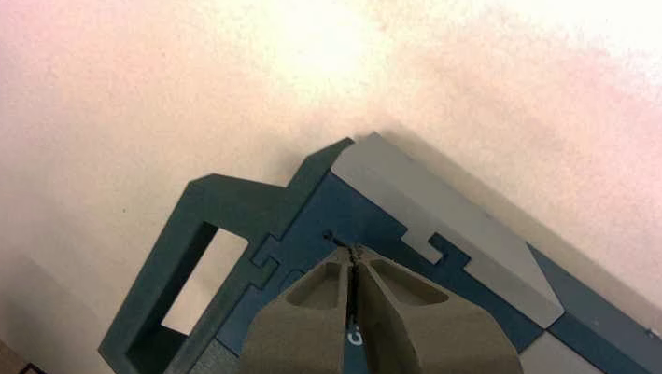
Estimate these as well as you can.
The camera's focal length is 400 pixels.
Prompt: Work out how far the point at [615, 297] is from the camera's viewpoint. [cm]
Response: About 22.0 cm from the camera.

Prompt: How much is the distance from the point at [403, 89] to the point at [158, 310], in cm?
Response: 17.7 cm

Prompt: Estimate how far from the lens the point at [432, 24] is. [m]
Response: It's 0.214 m away.

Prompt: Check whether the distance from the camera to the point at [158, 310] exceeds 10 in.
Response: No

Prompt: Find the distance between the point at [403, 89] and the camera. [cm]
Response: About 22.5 cm from the camera.

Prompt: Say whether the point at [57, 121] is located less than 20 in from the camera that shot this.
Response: Yes

